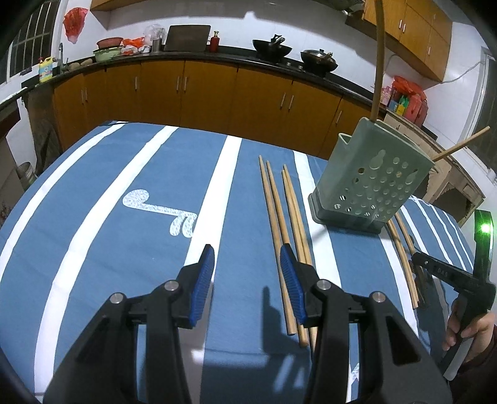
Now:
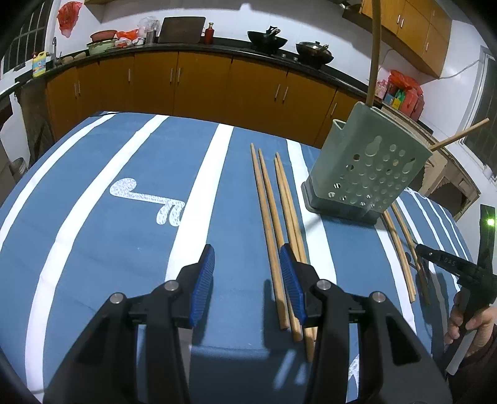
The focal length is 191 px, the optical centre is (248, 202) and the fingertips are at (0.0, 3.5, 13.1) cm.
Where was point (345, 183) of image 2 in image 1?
[350, 195]
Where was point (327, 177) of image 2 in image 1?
[333, 189]
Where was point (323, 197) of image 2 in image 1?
[329, 209]
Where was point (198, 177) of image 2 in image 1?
[209, 189]
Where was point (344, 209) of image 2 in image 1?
[349, 220]
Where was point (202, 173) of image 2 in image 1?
[213, 185]
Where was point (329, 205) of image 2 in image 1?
[335, 216]
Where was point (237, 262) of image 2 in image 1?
[247, 271]
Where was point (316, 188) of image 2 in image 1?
[323, 199]
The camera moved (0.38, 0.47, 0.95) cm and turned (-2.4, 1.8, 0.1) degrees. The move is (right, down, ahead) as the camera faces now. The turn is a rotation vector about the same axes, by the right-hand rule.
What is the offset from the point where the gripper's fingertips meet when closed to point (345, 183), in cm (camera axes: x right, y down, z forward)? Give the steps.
Same point in image 1: (350, 195)
Lens distortion: too large to triangulate
Depth by eye ≈ 20.0 cm
Right of the camera ≈ 11.2 cm
Down from the camera ≈ -2.2 cm
Offset = (right, down, depth) − fingertips = (11.2, -2.2, 20.0) − (0.0, 3.5, 13.1) = (11.2, -5.7, 6.9) cm
Is that point where the fingertips would close? no
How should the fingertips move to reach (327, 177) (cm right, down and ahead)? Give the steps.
Same point in image 1: (333, 189)
Lens distortion: small
With the camera's turn undone = (333, 189) rotated by (2.4, -1.8, -0.1) degrees = (326, 181)
Parallax in y = 181 − 177 = 4 px, too small to triangulate
Depth by eye ≈ 20.1 cm
Right of the camera ≈ 9.0 cm
Down from the camera ≈ -2.8 cm
Offset = (right, down, depth) − fingertips = (9.0, -2.8, 20.1) − (0.0, 3.5, 13.1) = (9.0, -6.3, 7.0) cm
Is that point where the fingertips would close? no
